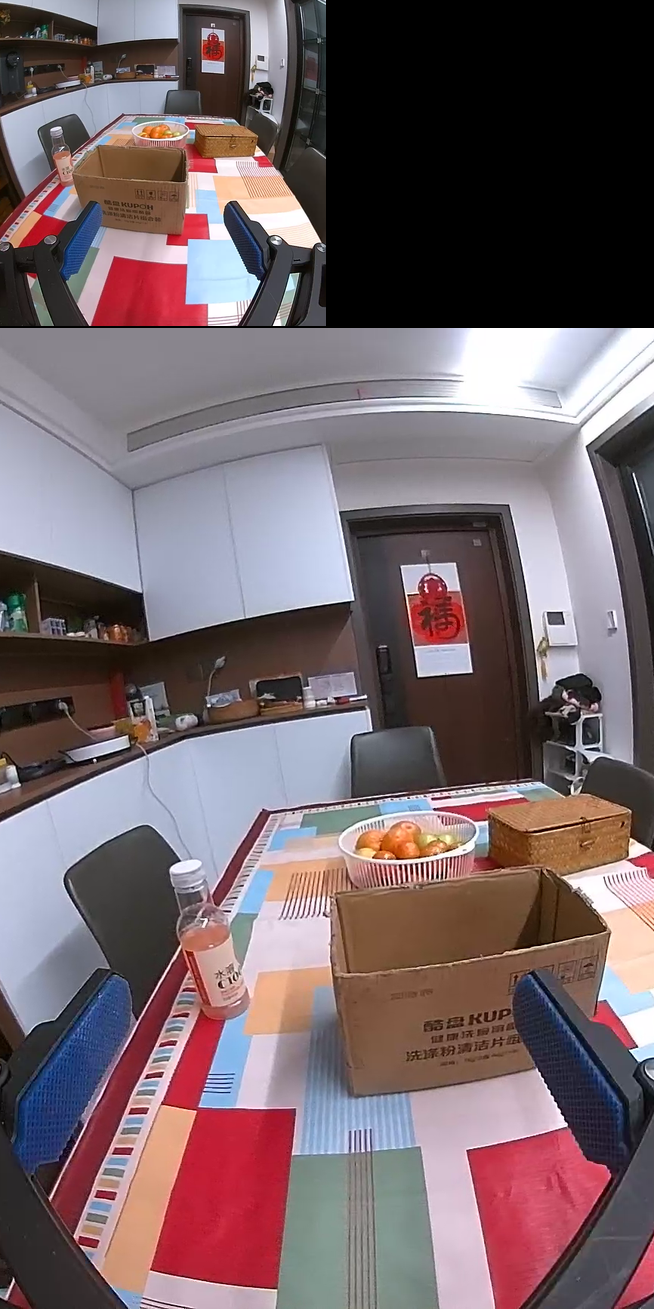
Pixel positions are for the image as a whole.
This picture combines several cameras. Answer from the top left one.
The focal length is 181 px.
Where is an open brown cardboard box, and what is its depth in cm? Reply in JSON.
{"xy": [134, 185], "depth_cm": 32.1}
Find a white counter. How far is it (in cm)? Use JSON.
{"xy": [78, 103], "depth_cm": 154.8}
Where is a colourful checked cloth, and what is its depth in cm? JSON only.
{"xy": [149, 284], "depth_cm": 26.7}
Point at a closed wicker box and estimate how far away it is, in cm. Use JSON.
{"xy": [226, 140], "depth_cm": 69.0}
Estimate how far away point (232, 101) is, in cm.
248.2
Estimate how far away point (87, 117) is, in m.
1.722
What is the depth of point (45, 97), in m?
1.086
